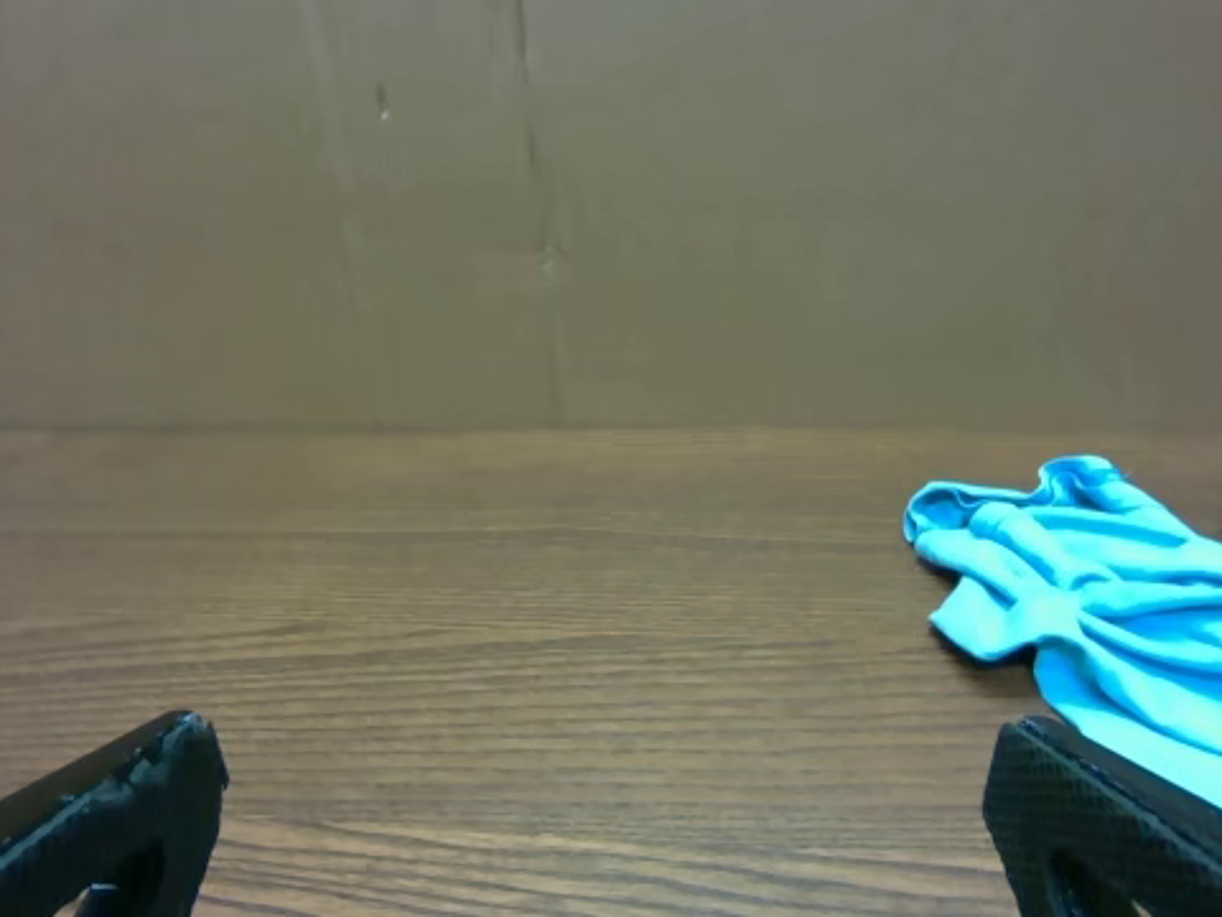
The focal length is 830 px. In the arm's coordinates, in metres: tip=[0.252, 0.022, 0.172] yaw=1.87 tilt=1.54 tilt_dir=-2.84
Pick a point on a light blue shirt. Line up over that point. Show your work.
Light blue shirt: at (1213, 666)
Spot straight below the gripper: below the picture
Offset right in the picture ~ 0.237 m
Offset up in the picture ~ 0.188 m
Picture right, in the arm's axes = (cos(yaw), sin(yaw)) = (cos(1.87), sin(1.87)) = (-0.295, 0.956)
Picture up, in the arm's axes = (-sin(yaw), cos(yaw)) = (-0.956, -0.295)
Move = offset right * picture right + offset up * picture up = 0.237 * (-0.295, 0.956) + 0.188 * (-0.956, -0.295) = (-0.250, 0.171) m
New position = tip + move = (0.252, 0.022) + (-0.250, 0.171) = (0.002, 0.193) m
Distance to move = sqrt((-0.250)**2 + 0.171**2) = 0.303 m
Lined up before the move (within 0.02 m)? 0.303 >= 0.02, so no
